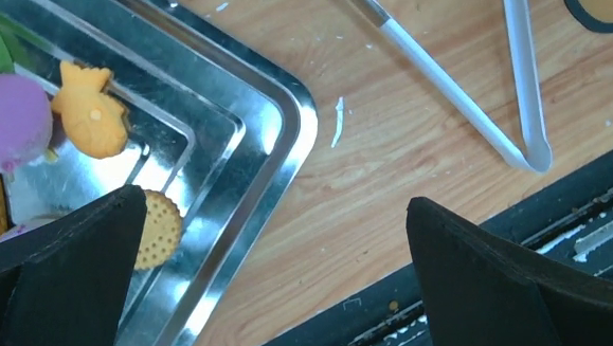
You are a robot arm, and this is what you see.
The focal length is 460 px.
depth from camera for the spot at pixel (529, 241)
about 34.8 cm
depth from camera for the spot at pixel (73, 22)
about 26.8 cm
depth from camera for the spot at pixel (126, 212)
about 12.9 cm
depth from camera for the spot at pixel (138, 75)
about 27.9 cm
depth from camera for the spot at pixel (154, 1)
about 27.0 cm
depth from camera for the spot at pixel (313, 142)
about 30.4 cm
